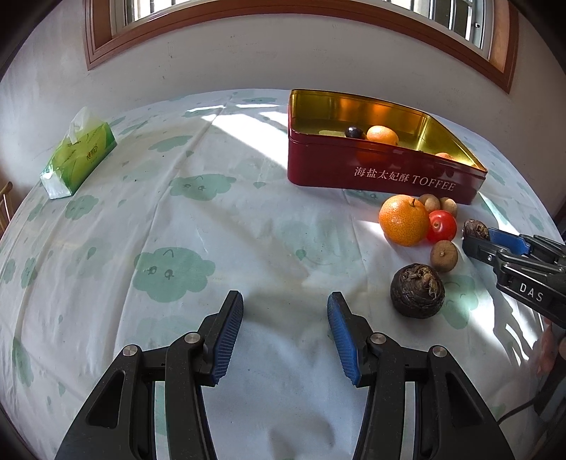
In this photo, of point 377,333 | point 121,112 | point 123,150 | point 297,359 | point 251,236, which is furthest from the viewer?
point 121,112

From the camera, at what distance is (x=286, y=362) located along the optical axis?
0.344ft

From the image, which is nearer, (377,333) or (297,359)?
(377,333)

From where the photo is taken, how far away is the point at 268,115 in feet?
1.020

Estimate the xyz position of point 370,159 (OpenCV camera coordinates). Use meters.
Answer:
(0.074, -0.069, 0.167)

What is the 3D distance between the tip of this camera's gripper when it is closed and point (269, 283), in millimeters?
12

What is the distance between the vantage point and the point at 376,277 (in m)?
0.138

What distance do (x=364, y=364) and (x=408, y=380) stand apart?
0.84 inches

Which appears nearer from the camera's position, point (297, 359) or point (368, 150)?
point (297, 359)

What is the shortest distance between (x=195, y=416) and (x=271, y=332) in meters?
0.077

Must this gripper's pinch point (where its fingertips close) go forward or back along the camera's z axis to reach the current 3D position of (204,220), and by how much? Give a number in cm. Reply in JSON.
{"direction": "forward", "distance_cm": 3.6}

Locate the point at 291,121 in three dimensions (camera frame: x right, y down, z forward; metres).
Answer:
(0.006, -0.106, 0.176)

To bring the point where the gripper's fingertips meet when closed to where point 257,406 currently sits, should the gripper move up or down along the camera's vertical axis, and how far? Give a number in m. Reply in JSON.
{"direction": "down", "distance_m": 0.052}

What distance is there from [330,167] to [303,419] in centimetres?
18.3

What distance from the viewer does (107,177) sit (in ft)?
0.707

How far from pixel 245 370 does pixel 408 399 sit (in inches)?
3.87

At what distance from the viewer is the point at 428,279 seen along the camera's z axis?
10.6 cm

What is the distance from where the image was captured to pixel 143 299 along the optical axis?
122mm

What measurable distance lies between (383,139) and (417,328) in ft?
0.701

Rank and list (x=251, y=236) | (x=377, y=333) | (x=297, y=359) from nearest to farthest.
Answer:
1. (x=377, y=333)
2. (x=297, y=359)
3. (x=251, y=236)

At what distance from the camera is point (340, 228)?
0.538 ft

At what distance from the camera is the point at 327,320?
0.119 metres

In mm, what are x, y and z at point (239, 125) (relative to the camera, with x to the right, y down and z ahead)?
(-65, -166, 283)

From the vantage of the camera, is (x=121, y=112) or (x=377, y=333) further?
(x=121, y=112)

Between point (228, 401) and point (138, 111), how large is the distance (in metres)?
0.621

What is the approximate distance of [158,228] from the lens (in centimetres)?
16.1

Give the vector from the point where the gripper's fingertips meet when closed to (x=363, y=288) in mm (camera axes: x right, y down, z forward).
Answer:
(52, -2, 2)
